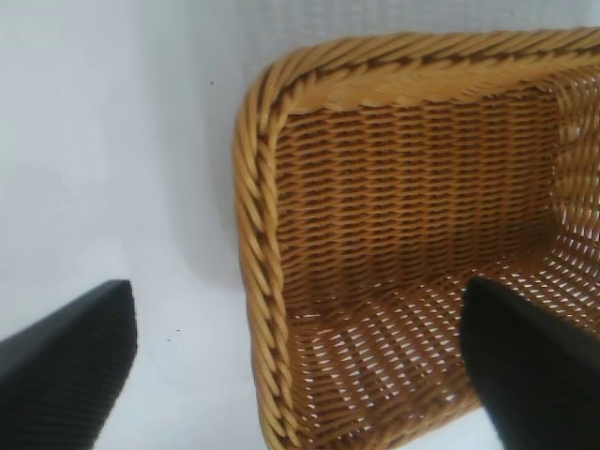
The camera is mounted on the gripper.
Operator: Distance of the point at [493, 277] from camera < 20 cm? True or false?
Robot: False.
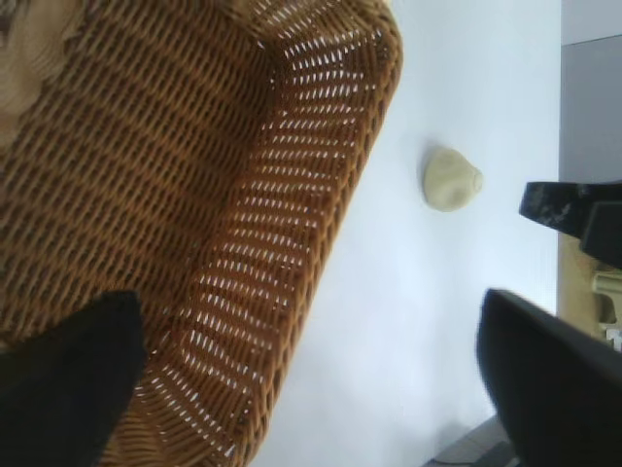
Operator: Distance of the point at [409, 300] from camera < 19 cm? True or false?
Robot: False.
